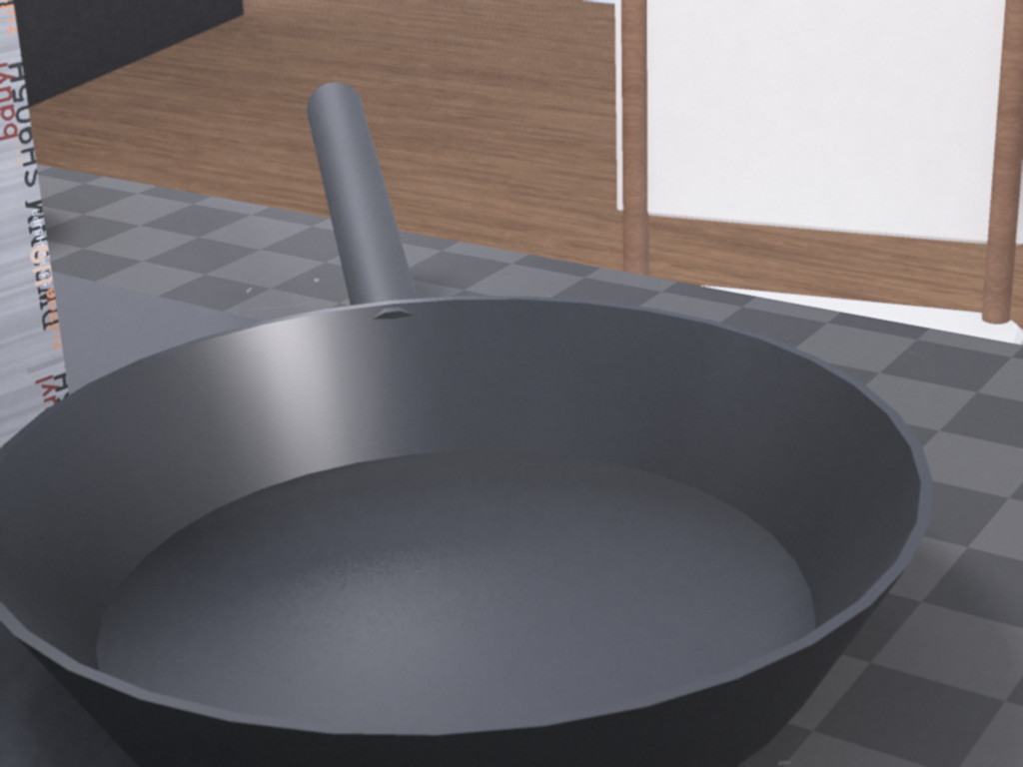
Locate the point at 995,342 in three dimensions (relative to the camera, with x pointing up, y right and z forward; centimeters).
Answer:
(1.5, 17.1, 64.1)

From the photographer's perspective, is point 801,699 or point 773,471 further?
point 773,471

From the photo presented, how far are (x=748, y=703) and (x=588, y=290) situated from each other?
1.110 feet

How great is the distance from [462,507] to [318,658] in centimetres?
8.7

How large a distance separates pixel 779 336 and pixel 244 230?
0.25 metres

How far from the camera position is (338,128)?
2.201 ft

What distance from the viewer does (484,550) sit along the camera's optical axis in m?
0.50

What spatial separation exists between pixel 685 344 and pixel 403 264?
0.344 ft

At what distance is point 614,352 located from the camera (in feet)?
1.82

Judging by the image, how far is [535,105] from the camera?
175.69 inches

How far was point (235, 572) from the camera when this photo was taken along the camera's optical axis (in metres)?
0.50

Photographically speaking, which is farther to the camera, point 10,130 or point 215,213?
point 215,213

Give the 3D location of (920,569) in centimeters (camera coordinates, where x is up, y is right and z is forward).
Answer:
(-5.1, 11.2, 49.5)

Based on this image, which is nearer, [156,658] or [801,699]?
[801,699]

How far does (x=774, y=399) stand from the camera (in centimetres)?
52.0

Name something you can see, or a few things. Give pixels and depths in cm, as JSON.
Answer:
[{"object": "pan", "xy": [453, 525], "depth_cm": 51.7}]

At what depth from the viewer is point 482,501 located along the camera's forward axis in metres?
0.53

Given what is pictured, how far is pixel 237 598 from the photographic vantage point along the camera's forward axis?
48.3 cm
